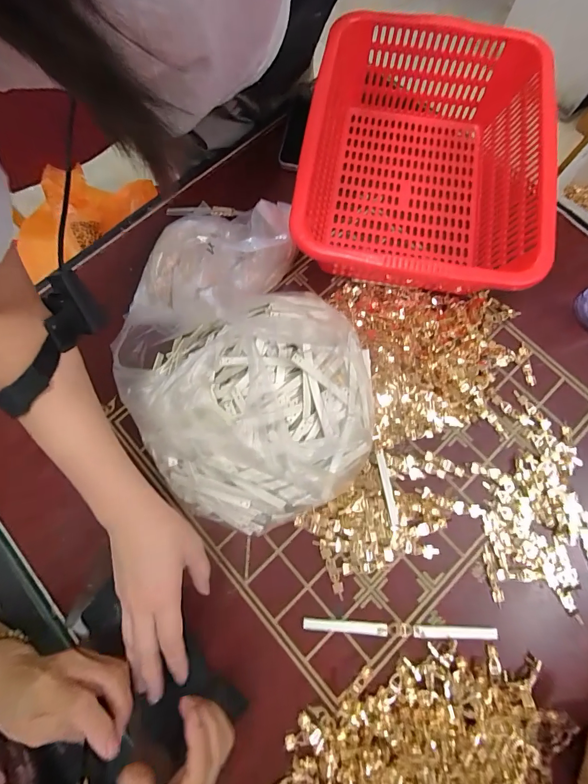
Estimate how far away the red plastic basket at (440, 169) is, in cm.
52.1
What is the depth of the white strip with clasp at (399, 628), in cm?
42.8
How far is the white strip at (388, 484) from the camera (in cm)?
46.3
